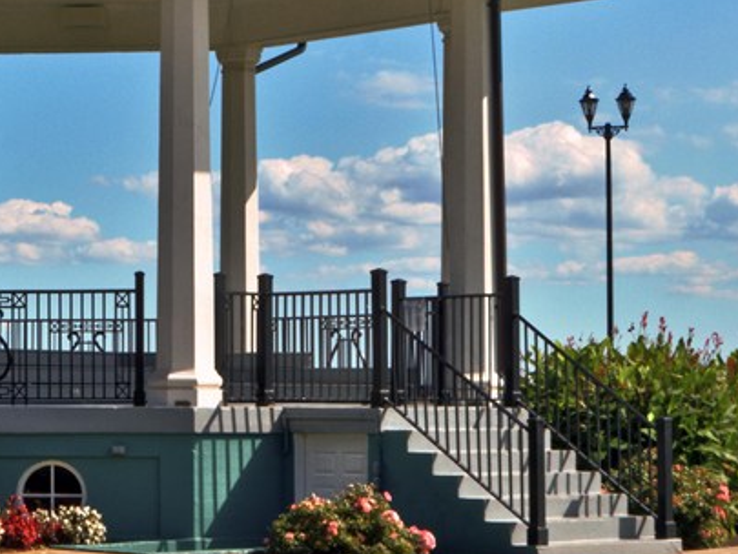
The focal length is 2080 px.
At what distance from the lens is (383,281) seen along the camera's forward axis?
1809 centimetres

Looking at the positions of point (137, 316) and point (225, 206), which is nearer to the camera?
point (137, 316)

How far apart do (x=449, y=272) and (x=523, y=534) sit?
419 centimetres

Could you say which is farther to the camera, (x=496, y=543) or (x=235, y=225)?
(x=235, y=225)

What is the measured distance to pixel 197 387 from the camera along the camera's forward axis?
695 inches

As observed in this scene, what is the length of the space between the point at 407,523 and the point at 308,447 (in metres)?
1.05

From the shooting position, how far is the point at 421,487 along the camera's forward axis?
17.5m

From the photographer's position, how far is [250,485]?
58.3 ft

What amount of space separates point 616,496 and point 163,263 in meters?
4.31

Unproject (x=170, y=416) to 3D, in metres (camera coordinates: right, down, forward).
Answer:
(-1.67, 1.18, 17.55)

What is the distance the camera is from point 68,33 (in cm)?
2558

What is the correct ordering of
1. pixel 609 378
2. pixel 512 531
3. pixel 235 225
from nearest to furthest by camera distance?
pixel 512 531
pixel 609 378
pixel 235 225

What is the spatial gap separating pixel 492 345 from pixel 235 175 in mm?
6002

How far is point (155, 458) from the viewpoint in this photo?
17615 millimetres

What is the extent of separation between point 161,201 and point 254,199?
6814 mm

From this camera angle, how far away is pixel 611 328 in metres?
27.6

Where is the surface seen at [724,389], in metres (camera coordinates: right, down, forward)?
(3.31, 1.04, 20.05)

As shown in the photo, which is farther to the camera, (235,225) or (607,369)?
(235,225)

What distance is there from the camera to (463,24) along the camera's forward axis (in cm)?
2014

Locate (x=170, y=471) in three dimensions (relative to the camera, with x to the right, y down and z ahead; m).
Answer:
(-1.68, 1.64, 17.60)

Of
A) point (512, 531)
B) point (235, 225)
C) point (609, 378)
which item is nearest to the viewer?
point (512, 531)

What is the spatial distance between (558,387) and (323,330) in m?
2.47

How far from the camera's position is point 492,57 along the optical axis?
67.8 ft
